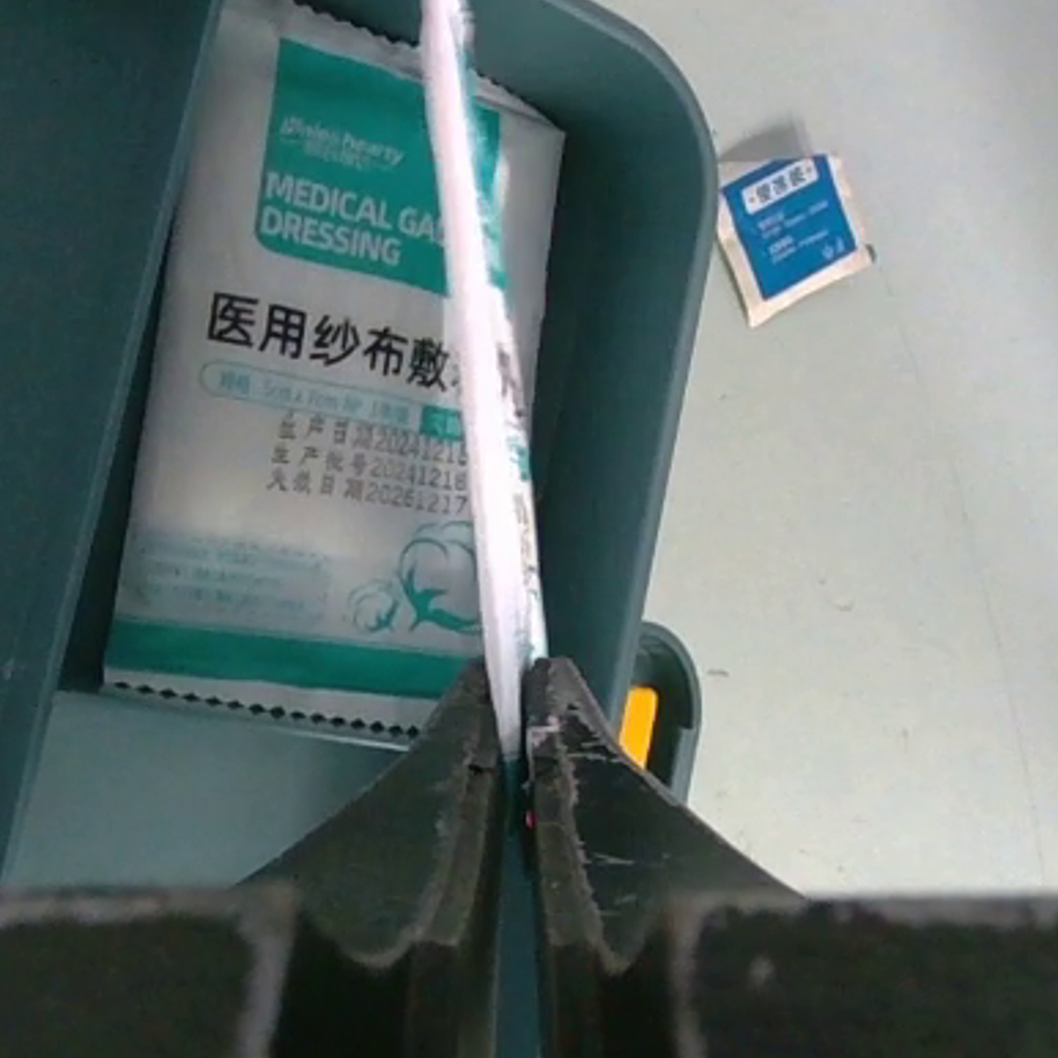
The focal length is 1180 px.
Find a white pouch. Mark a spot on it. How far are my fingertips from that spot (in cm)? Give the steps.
Where the fingertips would meet: at (516, 687), depth: about 14.9 cm
White pouch: at (300, 582), depth: about 16.7 cm
Ahead = object depth - fingertip depth = 16.7 - 14.9 = 1.8 cm
Right of the fingertips: about -3.1 cm
Down from the fingertips: about -1.2 cm
Straight-line distance = sqrt(ahead^2 + right^2 + down^2) = sqrt(1.8^2 + (-3.1)^2 + (-1.2)^2) = 3.8 cm
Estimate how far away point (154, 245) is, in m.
0.144
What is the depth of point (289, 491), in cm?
16.6
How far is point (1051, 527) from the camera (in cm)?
43.0
